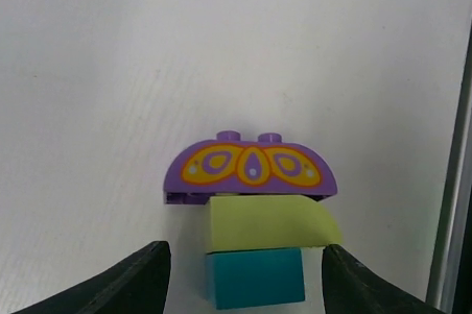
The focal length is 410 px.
> How far back from the lens is the small teal plastic brick seen at 254,278? A rough figure will do.
around 14 cm
